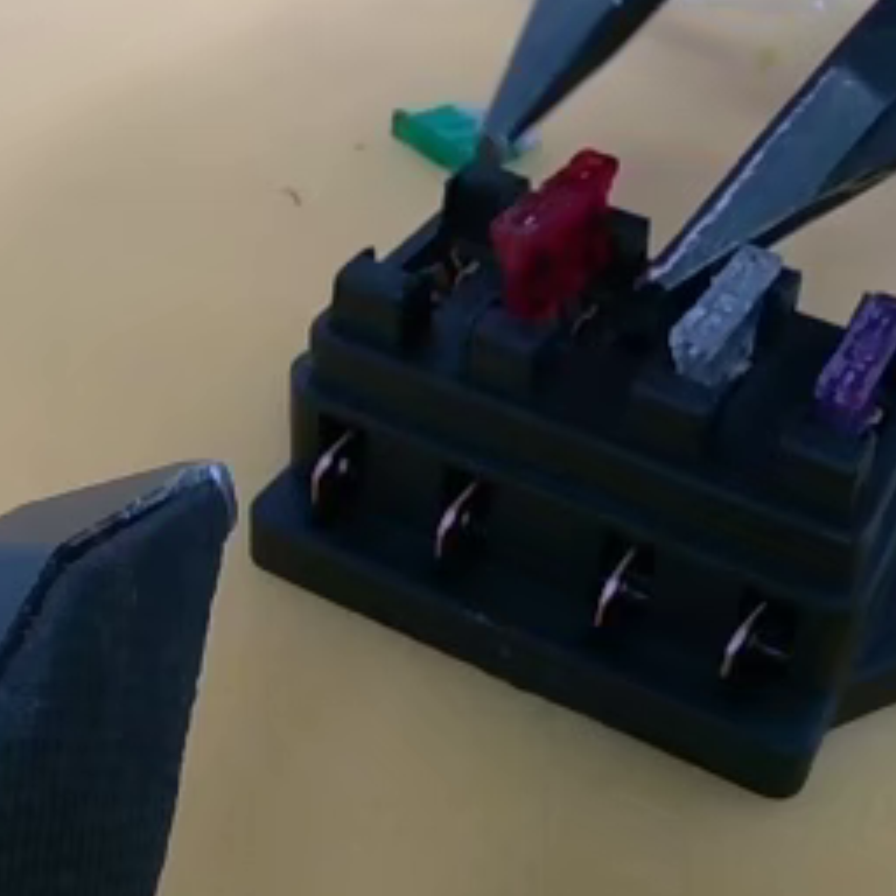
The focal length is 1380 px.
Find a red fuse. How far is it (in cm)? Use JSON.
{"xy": [551, 236], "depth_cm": 14.3}
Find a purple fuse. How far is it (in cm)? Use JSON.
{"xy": [855, 376], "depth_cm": 13.1}
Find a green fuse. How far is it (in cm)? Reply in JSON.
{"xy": [442, 131], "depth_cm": 22.3}
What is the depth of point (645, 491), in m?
0.138
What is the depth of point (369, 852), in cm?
12.9
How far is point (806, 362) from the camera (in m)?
0.145
